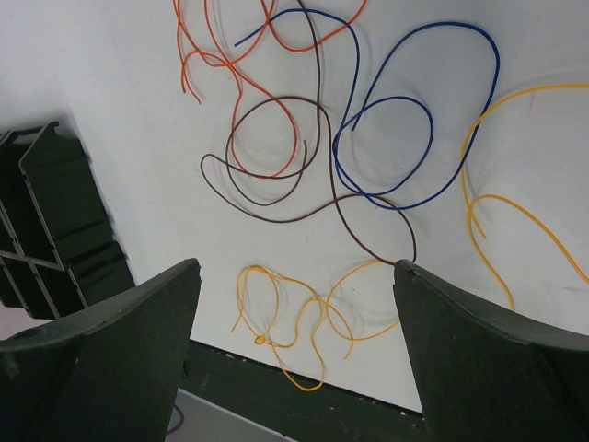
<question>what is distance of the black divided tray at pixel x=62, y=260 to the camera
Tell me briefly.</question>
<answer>Roughly 44.8 centimeters.</answer>
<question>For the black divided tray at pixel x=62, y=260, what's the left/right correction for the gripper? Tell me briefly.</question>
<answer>Estimate: 29.6 centimeters left.</answer>
